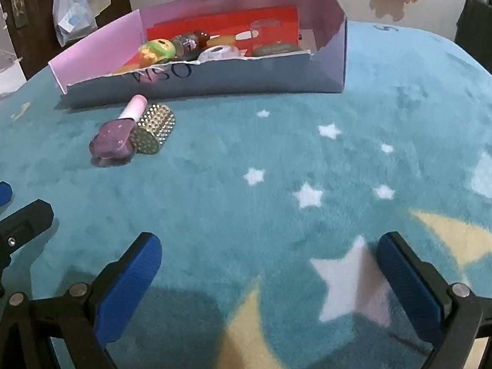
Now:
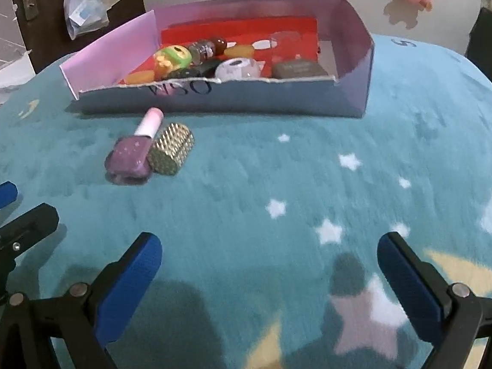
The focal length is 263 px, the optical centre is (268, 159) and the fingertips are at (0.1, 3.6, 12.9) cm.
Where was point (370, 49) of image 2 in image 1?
[344, 22]
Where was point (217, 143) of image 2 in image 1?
[199, 123]
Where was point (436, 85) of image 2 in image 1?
[419, 63]
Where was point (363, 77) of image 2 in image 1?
[339, 50]
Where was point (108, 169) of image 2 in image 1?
[93, 153]
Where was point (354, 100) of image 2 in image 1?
[332, 74]
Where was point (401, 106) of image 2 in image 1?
[382, 81]
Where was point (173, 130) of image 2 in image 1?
[154, 110]
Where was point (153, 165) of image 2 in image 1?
[135, 145]
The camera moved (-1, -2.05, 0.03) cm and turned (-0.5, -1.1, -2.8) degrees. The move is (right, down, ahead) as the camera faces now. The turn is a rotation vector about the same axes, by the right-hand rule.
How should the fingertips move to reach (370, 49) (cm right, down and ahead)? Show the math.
Same point in image 1: (344, 22)
Lens distortion: too large to triangulate
Estimated depth ≈ 17.0 cm
Right of the camera ≈ 7.5 cm
Down from the camera ≈ -8.0 cm
From the fingertips = (right, down, depth) − fingertips = (7.5, -8.0, 17.0) − (0.1, 3.6, 12.9) = (7.4, -11.6, 4.1) cm
Between the fingers? no
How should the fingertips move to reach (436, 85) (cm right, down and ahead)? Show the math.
Same point in image 1: (419, 63)
Lens distortion: too large to triangulate
Estimated depth ≈ 25.8 cm
Right of the camera ≈ 20.1 cm
Down from the camera ≈ -8.8 cm
From the fingertips = (right, down, depth) − fingertips = (20.1, -8.8, 25.8) − (0.1, 3.6, 12.9) = (20.0, -12.4, 12.9) cm
Between the fingers? no
